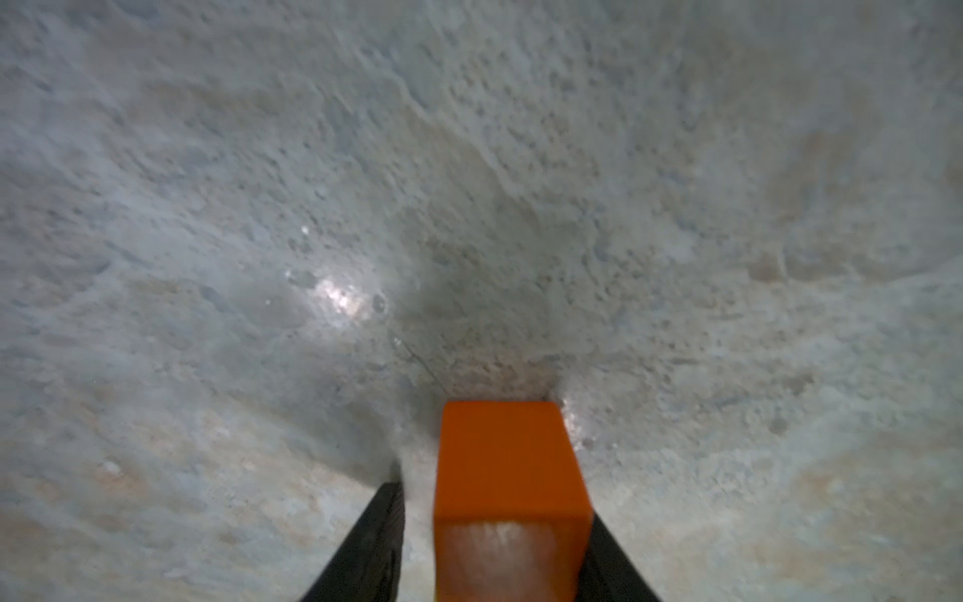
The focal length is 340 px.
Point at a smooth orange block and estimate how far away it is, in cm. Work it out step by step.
Position in the image: (513, 506)
Edge pixels: (435, 501), (590, 501)
Span in pixels = 590 - 435 = 155 px
Actual span ≈ 2.9 cm
Distance from the camera = focal length × actual span / span in pixels = 340 × 2.9 / 155 = 6.4 cm
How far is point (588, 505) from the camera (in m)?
0.063
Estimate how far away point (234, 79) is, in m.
0.057
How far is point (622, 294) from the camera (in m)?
0.074
